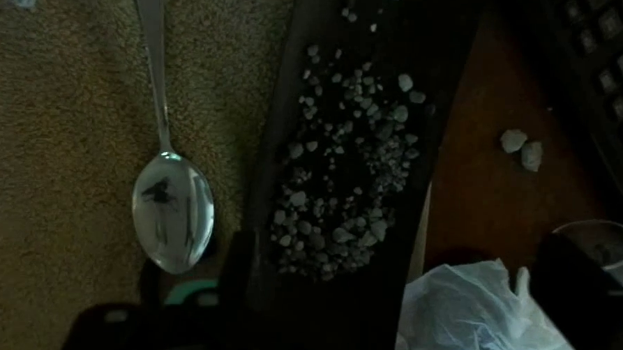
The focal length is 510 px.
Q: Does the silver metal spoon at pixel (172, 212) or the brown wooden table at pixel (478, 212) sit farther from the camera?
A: The brown wooden table.
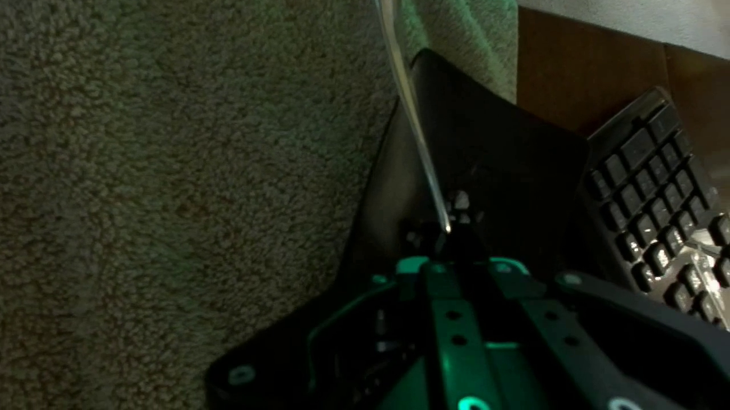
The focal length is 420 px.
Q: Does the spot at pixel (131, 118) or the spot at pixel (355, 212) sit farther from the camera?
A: The spot at pixel (355, 212).
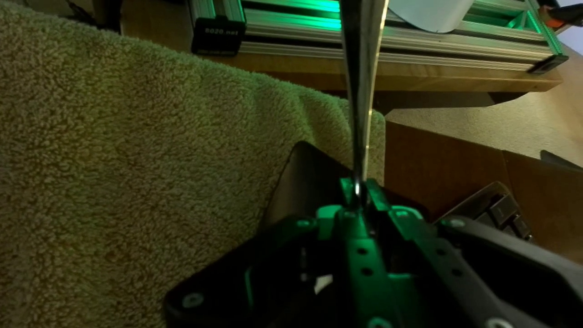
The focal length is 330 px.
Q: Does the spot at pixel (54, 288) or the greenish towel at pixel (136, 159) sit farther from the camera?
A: The greenish towel at pixel (136, 159).
